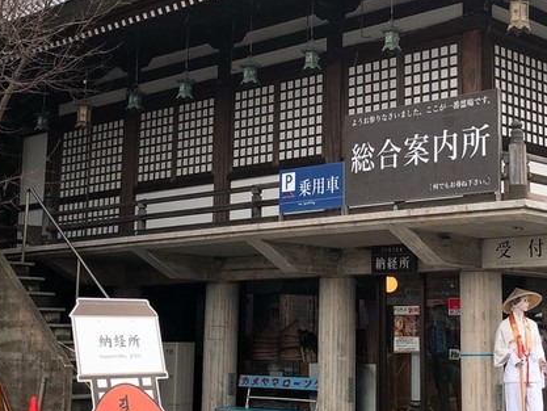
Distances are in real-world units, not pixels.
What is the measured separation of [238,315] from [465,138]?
6.59 meters

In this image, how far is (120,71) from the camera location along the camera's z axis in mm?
17674

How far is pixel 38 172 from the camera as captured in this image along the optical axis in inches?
768

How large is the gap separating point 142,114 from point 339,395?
6639 millimetres

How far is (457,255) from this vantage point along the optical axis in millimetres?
12139

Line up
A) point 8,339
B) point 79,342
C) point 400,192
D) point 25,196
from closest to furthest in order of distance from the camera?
point 79,342 → point 400,192 → point 8,339 → point 25,196

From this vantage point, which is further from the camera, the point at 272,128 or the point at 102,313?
the point at 272,128

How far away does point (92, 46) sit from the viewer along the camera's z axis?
1647cm

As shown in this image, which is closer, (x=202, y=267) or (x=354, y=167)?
(x=354, y=167)

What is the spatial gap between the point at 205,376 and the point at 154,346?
8047 millimetres

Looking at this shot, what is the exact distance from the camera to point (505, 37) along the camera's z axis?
41.1ft

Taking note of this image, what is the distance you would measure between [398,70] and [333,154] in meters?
1.59

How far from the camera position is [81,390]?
13282mm

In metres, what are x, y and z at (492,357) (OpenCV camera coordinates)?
(2.93, 2.04, 12.20)

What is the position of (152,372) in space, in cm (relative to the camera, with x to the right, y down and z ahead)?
(-101, 140, 792)

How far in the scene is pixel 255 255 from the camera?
49.3 feet

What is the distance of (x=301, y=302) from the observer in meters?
15.7

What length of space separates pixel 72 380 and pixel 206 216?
4227 mm

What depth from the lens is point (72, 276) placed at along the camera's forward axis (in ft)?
56.8

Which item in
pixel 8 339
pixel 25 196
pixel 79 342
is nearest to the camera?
pixel 79 342

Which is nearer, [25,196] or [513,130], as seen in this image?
[513,130]

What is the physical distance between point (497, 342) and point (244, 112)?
19.4 feet

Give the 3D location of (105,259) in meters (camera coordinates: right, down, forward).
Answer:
(-2.98, 0.95, 16.75)
